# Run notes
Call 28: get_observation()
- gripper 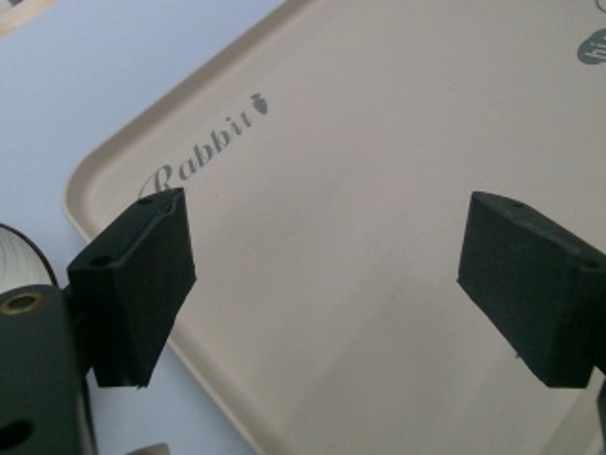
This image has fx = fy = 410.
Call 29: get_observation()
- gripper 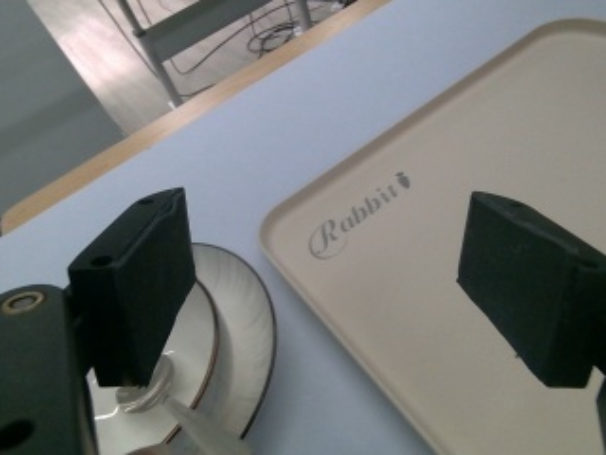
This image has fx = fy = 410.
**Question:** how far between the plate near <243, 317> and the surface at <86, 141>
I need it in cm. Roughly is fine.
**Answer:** 183 centimetres

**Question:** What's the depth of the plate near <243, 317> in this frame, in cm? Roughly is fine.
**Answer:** 27 centimetres

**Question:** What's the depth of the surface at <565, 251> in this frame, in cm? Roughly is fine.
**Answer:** 8 centimetres

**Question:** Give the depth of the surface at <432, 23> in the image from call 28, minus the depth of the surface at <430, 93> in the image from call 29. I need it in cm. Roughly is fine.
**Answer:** -14 centimetres

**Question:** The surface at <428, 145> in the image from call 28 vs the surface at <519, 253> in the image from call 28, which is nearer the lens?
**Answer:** the surface at <519, 253> in the image from call 28

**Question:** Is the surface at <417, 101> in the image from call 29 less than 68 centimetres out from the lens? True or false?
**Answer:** true

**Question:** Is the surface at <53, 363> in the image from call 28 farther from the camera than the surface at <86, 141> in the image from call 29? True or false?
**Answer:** false

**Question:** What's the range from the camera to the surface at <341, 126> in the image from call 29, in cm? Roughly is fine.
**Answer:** 41 centimetres

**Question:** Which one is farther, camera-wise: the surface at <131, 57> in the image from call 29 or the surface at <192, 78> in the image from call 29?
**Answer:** the surface at <131, 57> in the image from call 29

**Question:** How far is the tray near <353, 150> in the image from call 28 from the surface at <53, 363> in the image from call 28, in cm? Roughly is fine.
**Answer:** 18 centimetres

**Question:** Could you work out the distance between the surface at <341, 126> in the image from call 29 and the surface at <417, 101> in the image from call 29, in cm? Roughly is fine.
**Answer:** 8 centimetres

